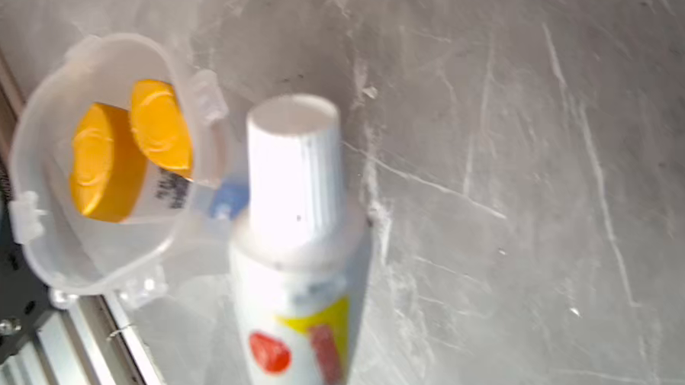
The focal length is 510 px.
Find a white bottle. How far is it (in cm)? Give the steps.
Pixel: (298, 340)
Edges: (234, 285), (363, 302)
Span in pixels = √((363 - 234)² + (302 - 285)²) = 130 px
Real span ≈ 1.6 cm
Distance = focal length · real span / span in pixels = 510 · 1.6 / 130 = 6.3 cm
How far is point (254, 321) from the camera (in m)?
0.063
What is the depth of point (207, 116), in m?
0.158
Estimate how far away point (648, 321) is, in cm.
21.3
